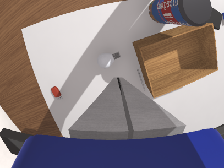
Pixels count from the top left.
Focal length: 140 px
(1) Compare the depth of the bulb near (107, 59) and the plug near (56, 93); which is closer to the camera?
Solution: the bulb
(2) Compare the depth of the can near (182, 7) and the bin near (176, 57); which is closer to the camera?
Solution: the can
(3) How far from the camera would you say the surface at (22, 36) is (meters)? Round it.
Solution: 0.25 m
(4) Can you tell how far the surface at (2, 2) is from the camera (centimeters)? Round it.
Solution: 21 cm
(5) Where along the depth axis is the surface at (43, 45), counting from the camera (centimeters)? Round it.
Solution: 27 cm
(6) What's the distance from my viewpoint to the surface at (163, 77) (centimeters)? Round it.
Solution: 29 cm
